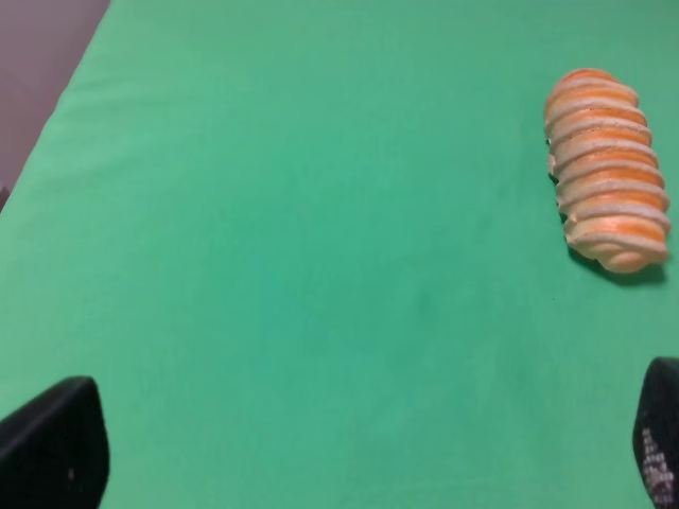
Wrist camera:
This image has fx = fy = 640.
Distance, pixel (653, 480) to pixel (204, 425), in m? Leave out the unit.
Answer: 0.269
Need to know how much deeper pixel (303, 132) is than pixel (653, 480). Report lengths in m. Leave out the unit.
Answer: 0.334
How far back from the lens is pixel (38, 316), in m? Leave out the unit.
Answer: 0.362
